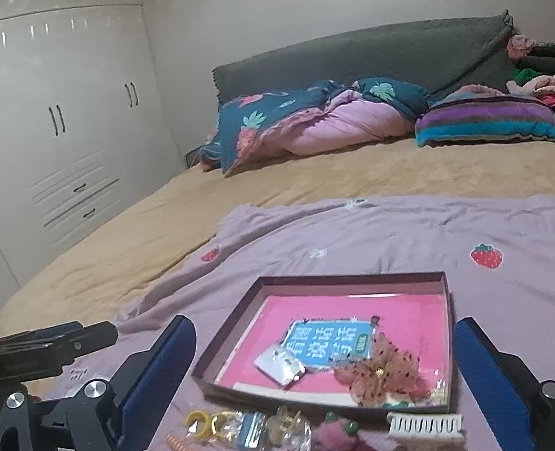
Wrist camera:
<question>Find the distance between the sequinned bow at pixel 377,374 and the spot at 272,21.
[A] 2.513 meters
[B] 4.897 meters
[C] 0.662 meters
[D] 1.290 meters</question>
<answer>A</answer>
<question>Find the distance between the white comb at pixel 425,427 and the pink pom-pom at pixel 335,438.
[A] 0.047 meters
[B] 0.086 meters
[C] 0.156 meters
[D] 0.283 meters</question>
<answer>B</answer>
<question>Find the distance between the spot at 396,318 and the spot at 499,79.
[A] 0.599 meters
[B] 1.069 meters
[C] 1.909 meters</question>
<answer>C</answer>
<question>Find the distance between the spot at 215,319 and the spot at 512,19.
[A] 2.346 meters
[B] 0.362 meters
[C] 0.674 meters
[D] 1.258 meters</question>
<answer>A</answer>
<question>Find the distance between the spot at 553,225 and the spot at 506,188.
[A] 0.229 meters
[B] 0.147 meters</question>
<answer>A</answer>
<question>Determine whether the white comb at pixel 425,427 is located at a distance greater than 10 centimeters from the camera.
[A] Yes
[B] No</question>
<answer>A</answer>
